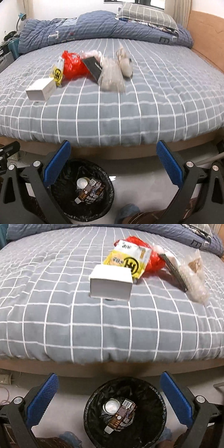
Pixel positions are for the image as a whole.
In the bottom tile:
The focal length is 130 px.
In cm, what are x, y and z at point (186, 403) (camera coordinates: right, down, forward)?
(4.9, 4.4, 6.4)

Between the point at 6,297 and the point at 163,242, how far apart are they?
32.88 inches

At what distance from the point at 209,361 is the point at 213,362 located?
0.057 metres

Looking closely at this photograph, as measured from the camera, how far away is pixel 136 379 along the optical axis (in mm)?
405

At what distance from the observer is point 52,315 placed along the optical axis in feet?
0.637

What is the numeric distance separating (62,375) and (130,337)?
29.0 centimetres

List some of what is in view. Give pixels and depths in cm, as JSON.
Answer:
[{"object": "bed", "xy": [68, 327], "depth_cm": 19.2}, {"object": "brown box", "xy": [122, 416], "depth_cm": 47.4}]

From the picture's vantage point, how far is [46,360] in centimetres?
20.9

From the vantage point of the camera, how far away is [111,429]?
44.1cm

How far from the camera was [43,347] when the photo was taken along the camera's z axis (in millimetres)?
192

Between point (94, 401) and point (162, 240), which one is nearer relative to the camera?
point (94, 401)

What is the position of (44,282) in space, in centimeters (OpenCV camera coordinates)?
(-14.6, -11.7, 23.0)

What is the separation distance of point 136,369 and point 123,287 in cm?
22.3

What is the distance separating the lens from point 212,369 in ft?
2.305

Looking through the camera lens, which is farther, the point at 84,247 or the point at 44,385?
the point at 84,247

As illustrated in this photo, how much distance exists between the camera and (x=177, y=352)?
0.216m

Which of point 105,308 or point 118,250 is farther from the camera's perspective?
point 118,250

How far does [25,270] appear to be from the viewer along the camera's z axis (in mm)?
269
